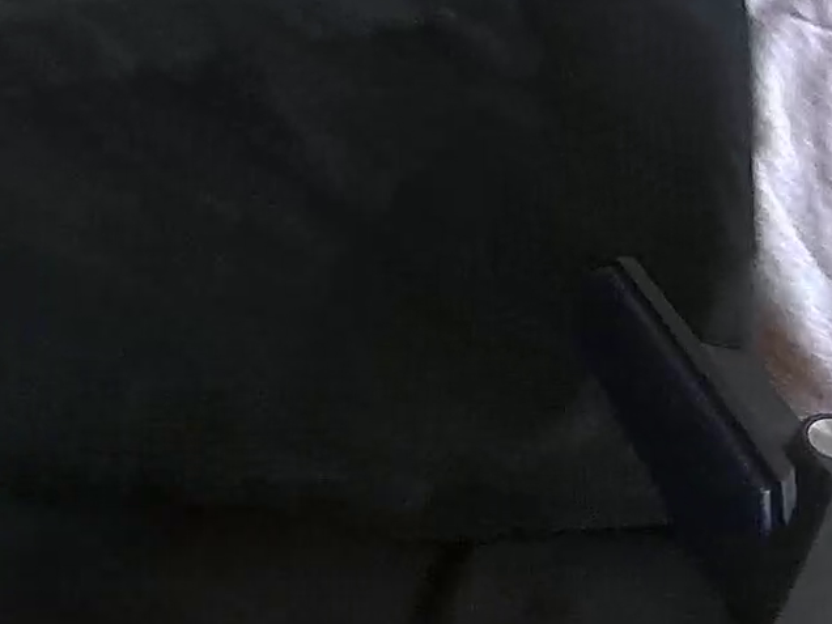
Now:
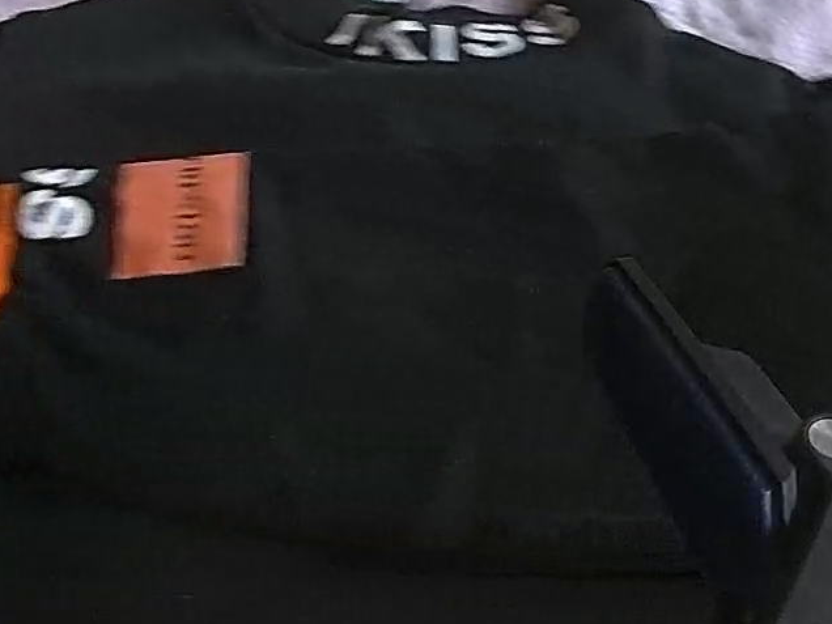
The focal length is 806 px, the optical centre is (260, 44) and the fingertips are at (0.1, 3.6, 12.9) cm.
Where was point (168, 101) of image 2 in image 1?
out of view
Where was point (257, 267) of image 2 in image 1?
out of view
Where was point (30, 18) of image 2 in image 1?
out of view
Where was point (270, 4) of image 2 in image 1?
out of view
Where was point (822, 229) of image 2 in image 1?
[578, 123]
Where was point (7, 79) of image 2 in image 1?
out of view
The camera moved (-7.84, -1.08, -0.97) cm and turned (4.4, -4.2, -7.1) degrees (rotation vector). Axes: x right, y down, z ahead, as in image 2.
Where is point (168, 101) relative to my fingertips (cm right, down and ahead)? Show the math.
Match in image 1: out of view, so can't triangulate
Depth ≈ 29.7 cm
Right of the camera = (x - centre x) * depth / focal length = (168 - 260) * 29.7 / 806 = -3.4 cm
Down from the camera = (y - centre y) * depth / focal length = (101 - 44) * 29.7 / 806 = 2.1 cm
From the fingertips = (right, down, depth) - fingertips = (-3.4, 2.1, 29.7) - (0.1, 3.6, 12.9) = (-3.5, -1.5, 16.8) cm
If I closed now, would that point be between the fingertips? no
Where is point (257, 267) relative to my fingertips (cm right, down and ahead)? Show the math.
Match in image 1: out of view, so can't triangulate
Depth ≈ 23.4 cm
Right of the camera = (x - centre x) * depth / focal length = (257 - 260) * 23.4 / 806 = -0.1 cm
Down from the camera = (y - centre y) * depth / focal length = (267 - 44) * 23.4 / 806 = 6.5 cm
From the fingertips = (right, down, depth) - fingertips = (-0.1, 6.5, 23.4) - (0.1, 3.6, 12.9) = (-0.2, 2.9, 10.5) cm
If I closed now, would that point be between the fingertips? no
